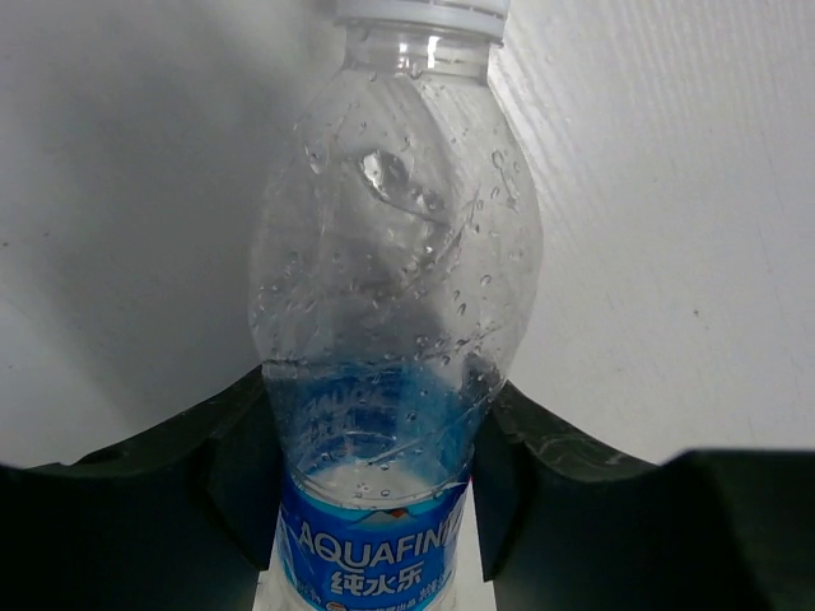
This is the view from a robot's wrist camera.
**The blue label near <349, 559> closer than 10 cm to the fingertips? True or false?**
True

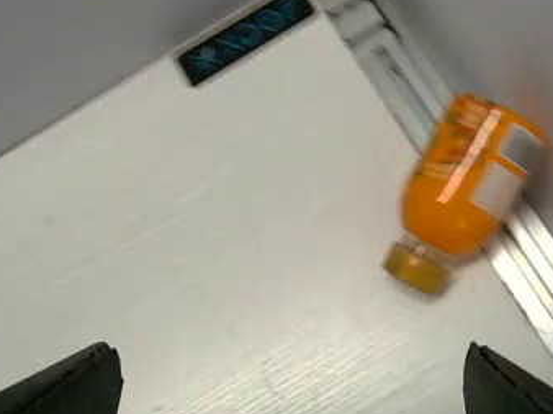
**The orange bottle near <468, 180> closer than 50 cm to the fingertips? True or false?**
True

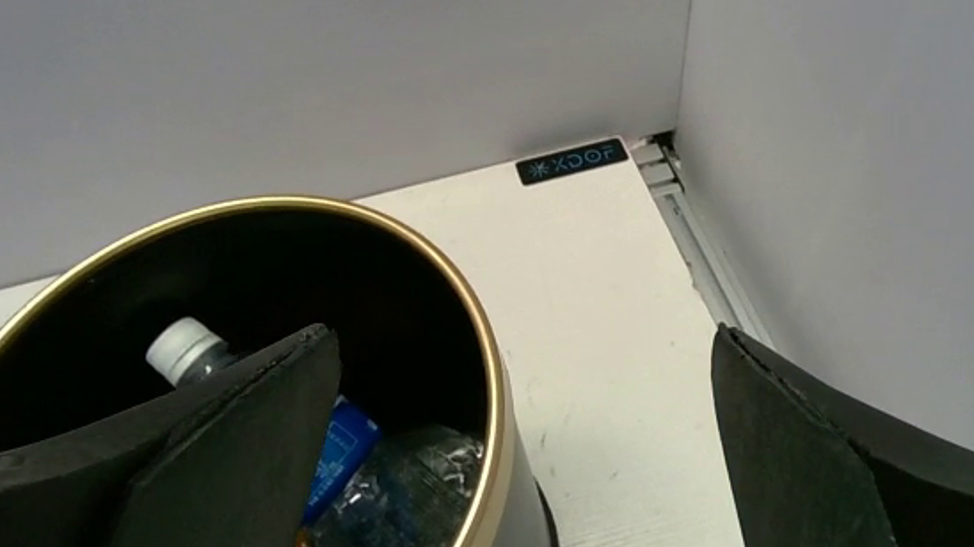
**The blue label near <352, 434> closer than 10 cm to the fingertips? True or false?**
False

